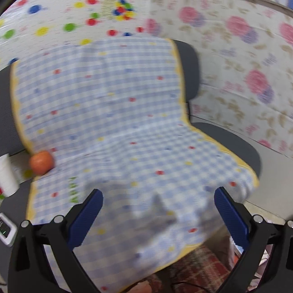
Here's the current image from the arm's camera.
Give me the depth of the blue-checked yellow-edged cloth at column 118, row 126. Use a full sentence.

The camera is separated from the blue-checked yellow-edged cloth at column 118, row 126 by 45.6 cm.

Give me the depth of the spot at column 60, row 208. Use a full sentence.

The camera is separated from the spot at column 60, row 208 by 24.0 cm.

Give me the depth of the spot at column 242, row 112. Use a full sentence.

The camera is separated from the spot at column 242, row 112 by 52.9 cm.

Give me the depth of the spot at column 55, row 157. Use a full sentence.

The camera is separated from the spot at column 55, row 157 by 38.8 cm.

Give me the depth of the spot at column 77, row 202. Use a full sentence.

The camera is separated from the spot at column 77, row 202 by 25.0 cm.

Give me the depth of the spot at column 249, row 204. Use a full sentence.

The camera is separated from the spot at column 249, row 204 by 66.4 cm.

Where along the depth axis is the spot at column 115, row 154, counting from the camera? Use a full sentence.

Measured from the camera, the spot at column 115, row 154 is 39.1 cm away.

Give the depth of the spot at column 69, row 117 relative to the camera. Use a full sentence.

From where the picture was taken, the spot at column 69, row 117 is about 35.0 cm away.

